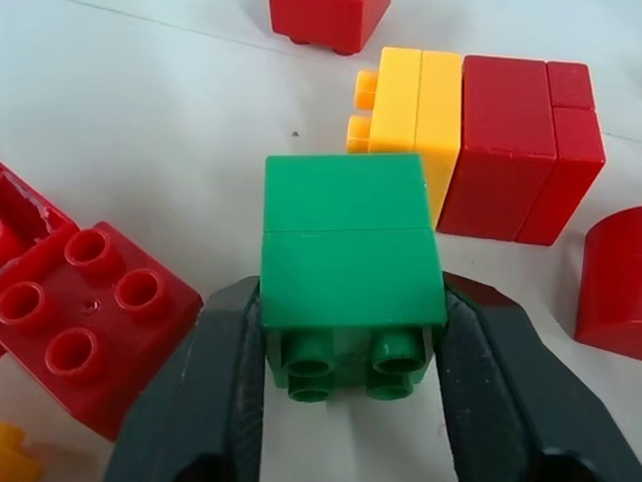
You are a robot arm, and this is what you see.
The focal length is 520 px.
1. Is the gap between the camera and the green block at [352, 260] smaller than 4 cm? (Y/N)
N
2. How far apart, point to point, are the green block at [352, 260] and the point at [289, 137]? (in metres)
Just about 0.078 m.
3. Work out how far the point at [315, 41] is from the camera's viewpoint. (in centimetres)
The camera is 17.8 cm from the point at [315, 41].
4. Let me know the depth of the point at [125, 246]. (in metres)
I'd estimate 0.106 m.
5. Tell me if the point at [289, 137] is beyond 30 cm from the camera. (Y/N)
N
